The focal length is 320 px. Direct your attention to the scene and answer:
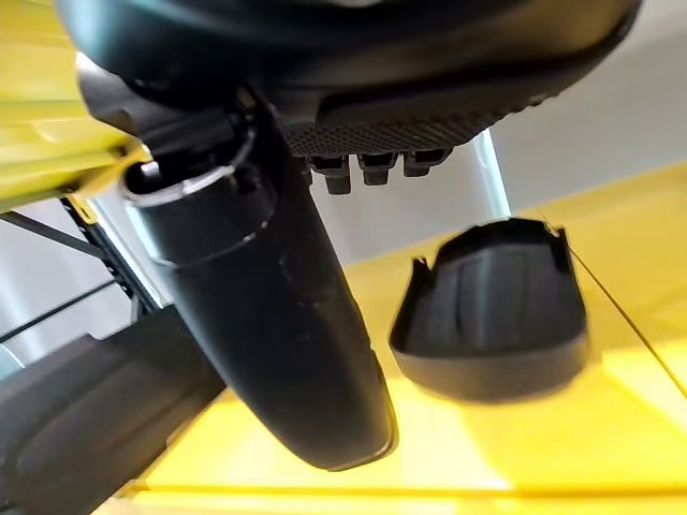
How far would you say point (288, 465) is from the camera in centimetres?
24.7

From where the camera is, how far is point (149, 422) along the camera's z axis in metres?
0.331

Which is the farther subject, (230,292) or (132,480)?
(132,480)

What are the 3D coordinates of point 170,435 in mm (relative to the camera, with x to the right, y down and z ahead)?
(-185, 183, 348)

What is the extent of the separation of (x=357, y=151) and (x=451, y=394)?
0.207m

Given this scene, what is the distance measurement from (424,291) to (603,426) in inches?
7.23

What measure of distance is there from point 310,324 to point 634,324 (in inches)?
10.47

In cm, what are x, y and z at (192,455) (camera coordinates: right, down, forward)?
(-14.3, 18.2, 30.9)

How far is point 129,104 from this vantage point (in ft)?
0.173

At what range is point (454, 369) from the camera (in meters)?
0.221

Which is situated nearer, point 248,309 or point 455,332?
point 248,309

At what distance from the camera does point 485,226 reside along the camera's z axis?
437mm

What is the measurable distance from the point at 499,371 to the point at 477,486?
0.067 meters

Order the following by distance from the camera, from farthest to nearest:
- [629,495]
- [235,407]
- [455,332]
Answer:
[235,407]
[455,332]
[629,495]

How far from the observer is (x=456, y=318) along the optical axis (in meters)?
0.300

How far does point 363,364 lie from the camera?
80mm

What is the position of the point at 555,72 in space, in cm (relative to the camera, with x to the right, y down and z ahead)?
(3.4, -3.1, 5.2)

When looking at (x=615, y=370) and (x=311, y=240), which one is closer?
(x=311, y=240)

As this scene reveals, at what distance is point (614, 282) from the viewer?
272mm

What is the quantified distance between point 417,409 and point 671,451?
13.7cm

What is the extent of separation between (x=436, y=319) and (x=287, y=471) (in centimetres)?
17.7

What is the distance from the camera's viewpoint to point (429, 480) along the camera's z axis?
19.0 cm

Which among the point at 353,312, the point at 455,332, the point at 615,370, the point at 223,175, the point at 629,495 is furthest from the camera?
the point at 455,332
